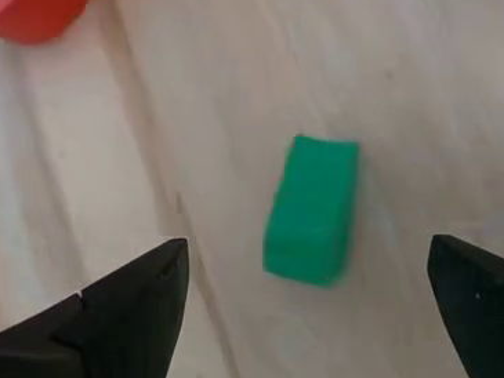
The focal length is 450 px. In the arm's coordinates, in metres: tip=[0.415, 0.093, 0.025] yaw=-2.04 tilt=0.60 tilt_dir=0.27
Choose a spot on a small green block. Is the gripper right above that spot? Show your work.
Small green block: pixel (311, 209)
Going straight down, the gripper lands at: (309, 254)
Error right in the image ≈ 0.001 m
Error up in the image ≈ 0.011 m
Image right, in the arm's axes = (cos(yaw), sin(yaw)) = (cos(-2.04), sin(-2.04)) = (-0.452, -0.892)
Image up, in the arm's axes = (-sin(yaw), cos(yaw)) = (0.892, -0.452)
Move = error right × image right + error up × image up = 0.001 × (-0.452, -0.892) + 0.011 × (0.892, -0.452) = (0.009, -0.006) m
New position = tip + move = (0.415, 0.093) + (0.009, -0.006) = (0.424, 0.087) m
Distance to move = √(0.009² + (-0.006)²) = 0.011 m
Lined up (within 0.02 m)? 0.011 < 0.02, so yes
